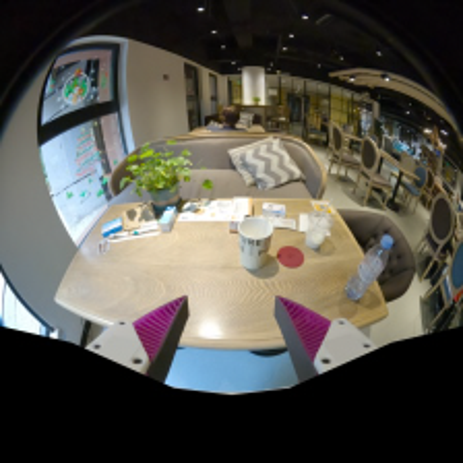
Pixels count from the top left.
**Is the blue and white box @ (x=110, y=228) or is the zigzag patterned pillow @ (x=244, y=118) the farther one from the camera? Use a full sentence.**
Between the blue and white box @ (x=110, y=228) and the zigzag patterned pillow @ (x=244, y=118), the one lying at greater depth is the zigzag patterned pillow.

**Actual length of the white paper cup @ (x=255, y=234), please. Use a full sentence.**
A ruler laid along the white paper cup @ (x=255, y=234) would read about 5.7 in.

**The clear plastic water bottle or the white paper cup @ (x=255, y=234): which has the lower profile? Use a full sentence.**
The one that's less tall is the white paper cup.

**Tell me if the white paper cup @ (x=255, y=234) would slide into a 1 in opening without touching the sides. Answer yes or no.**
no

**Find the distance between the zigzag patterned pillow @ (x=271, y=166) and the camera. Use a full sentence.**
The zigzag patterned pillow @ (x=271, y=166) lies at roughly 52.6 in from the camera.

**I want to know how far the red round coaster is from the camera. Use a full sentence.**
From the lens, the red round coaster is about 21.5 in away.

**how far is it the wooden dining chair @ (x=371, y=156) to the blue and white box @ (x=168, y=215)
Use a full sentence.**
The wooden dining chair @ (x=371, y=156) and the blue and white box @ (x=168, y=215) sit about 100.7 in from each other.

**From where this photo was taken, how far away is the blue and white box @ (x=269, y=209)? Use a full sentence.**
Along the camera's viewing axis, the blue and white box @ (x=269, y=209) is 28.2 in out.

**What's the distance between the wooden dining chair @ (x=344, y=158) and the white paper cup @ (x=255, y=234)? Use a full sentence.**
The wooden dining chair @ (x=344, y=158) and the white paper cup @ (x=255, y=234) are 115.2 in apart.

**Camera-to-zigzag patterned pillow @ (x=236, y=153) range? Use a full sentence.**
The zigzag patterned pillow @ (x=236, y=153) appears at a camera distance of 57.7 in.

